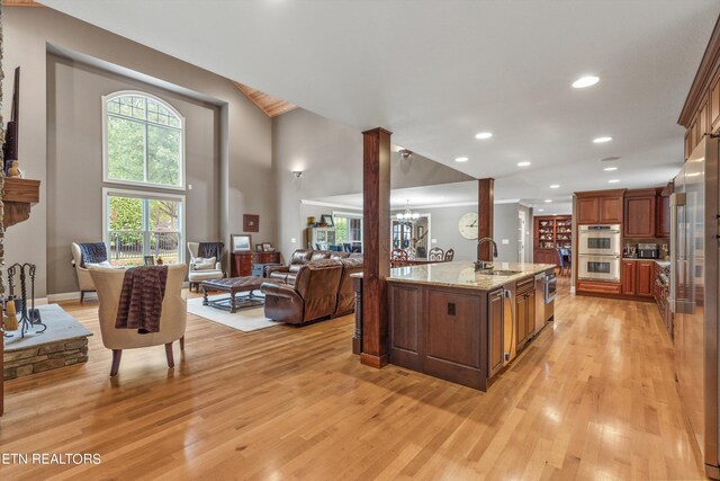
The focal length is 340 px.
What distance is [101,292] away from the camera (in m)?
2.92

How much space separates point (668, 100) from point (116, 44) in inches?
355

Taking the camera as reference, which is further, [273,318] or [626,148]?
[273,318]

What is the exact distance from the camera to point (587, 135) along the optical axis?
3535 mm

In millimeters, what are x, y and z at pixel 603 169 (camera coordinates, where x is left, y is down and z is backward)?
(-3686, -1073, -5102)

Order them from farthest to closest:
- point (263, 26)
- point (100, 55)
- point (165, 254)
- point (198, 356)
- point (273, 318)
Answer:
point (165, 254)
point (100, 55)
point (273, 318)
point (198, 356)
point (263, 26)

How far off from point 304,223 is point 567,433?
318 inches

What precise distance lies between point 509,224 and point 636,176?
3.91 m

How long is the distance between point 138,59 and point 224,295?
5404 mm

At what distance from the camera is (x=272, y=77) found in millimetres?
2336

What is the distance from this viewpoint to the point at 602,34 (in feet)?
5.92

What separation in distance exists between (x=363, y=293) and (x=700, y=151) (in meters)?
2.66

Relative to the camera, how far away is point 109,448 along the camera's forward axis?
2000 millimetres

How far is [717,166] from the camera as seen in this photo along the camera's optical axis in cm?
177

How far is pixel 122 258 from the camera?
7414 mm

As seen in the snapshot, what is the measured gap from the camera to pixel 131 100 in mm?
7531

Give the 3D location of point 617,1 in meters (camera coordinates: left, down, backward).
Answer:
(-1.19, -1.11, -1.56)

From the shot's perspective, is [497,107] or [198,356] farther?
[198,356]

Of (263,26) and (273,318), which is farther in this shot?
(273,318)

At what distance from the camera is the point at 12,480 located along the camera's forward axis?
68.2 inches

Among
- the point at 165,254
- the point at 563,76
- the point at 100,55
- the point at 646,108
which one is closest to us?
the point at 563,76

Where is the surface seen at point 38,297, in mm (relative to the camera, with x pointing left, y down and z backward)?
(5691, 1017, -5973)

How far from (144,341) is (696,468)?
4003mm
